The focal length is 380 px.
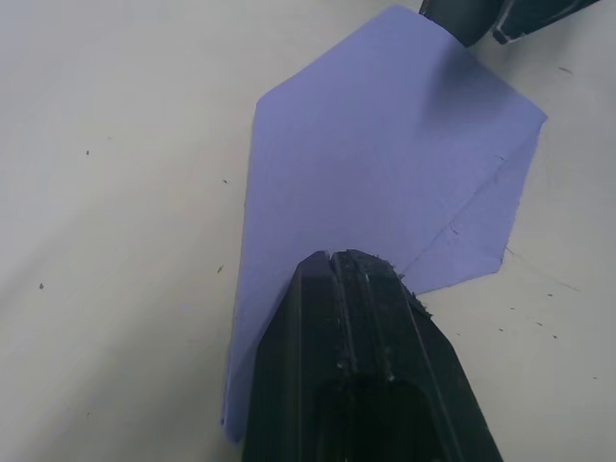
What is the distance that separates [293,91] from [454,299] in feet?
0.261

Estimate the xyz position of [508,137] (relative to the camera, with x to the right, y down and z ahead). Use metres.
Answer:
(0.061, -0.028, 0.114)

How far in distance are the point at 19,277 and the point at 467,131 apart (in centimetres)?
13.8

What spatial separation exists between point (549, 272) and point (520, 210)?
0.79 inches

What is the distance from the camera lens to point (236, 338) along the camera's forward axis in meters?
0.093

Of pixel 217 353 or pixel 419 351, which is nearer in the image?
pixel 419 351

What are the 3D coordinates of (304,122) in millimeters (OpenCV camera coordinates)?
(-1, -32, 114)

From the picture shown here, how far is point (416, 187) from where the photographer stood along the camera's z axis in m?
0.107

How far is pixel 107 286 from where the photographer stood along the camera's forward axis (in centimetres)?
10.7

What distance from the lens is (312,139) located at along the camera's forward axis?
0.368ft

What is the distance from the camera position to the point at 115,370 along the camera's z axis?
3.76 inches

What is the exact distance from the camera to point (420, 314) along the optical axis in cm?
6.8

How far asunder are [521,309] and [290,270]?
0.066 m

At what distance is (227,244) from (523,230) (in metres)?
0.087

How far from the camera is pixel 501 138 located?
0.372 feet

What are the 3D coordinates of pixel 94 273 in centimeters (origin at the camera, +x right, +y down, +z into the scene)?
(-6.2, 1.3, 10.9)

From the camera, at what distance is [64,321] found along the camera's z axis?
10.2 centimetres

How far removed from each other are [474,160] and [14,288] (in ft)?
0.451

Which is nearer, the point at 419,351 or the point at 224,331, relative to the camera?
the point at 419,351

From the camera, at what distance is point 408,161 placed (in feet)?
0.358

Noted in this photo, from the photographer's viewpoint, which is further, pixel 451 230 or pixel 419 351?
pixel 451 230
